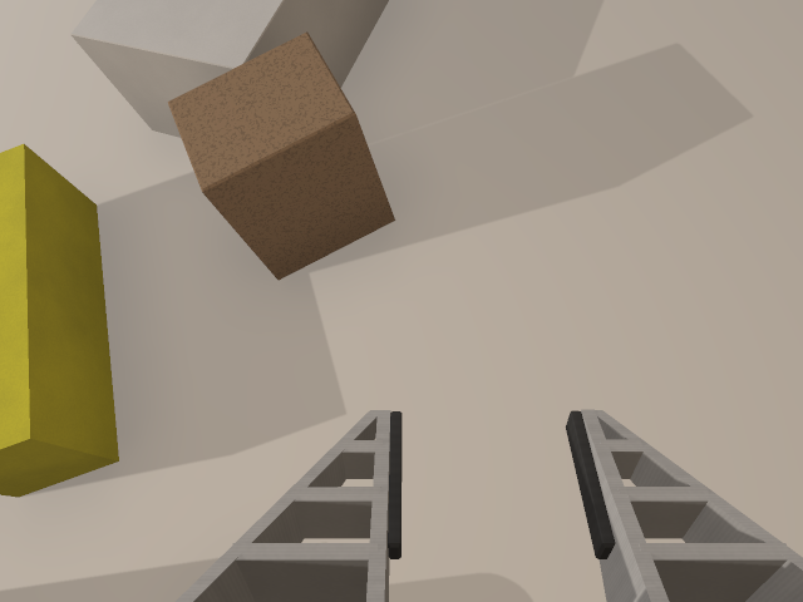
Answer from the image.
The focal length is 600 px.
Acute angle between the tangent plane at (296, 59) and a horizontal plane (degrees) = 0
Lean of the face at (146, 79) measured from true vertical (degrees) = 0
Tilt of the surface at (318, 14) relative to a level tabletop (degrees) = 90
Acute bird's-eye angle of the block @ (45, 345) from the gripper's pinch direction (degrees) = 73
